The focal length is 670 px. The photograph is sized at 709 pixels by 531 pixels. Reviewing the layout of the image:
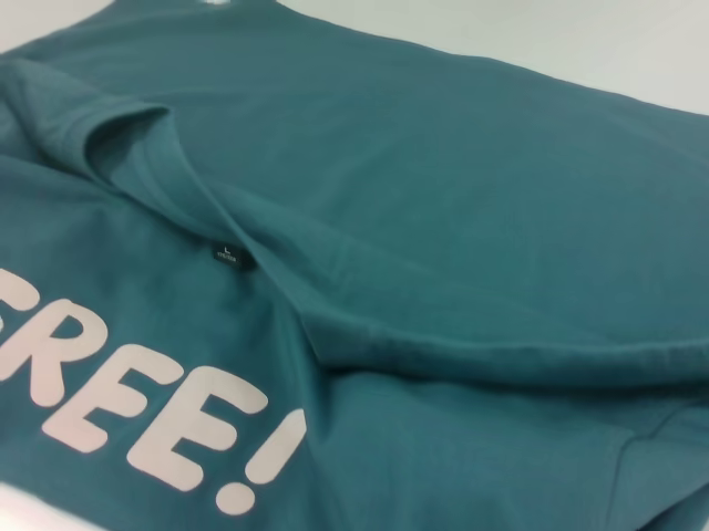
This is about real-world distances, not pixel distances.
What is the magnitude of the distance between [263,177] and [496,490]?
22.7cm

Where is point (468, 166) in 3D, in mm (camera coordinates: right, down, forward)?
(66, -63, 419)

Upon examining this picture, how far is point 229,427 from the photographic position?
0.274 m

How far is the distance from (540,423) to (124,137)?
0.265 m

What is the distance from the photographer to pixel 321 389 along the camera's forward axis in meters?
0.288

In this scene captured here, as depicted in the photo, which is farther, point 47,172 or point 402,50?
point 402,50

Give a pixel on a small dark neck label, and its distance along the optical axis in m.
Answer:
[227,256], 0.343 m

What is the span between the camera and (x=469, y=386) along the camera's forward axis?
0.980ft

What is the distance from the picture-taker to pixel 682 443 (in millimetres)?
280

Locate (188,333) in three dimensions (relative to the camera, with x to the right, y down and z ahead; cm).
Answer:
(-7.9, 3.0, 30.8)

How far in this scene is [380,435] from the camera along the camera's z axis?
10.60 inches

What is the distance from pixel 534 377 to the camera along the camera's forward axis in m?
0.298

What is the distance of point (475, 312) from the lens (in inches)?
13.07

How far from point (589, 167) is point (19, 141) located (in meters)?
0.338

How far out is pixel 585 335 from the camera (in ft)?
1.071

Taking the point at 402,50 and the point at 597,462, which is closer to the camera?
the point at 597,462

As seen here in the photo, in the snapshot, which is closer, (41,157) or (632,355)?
(632,355)

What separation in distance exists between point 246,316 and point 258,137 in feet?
0.506
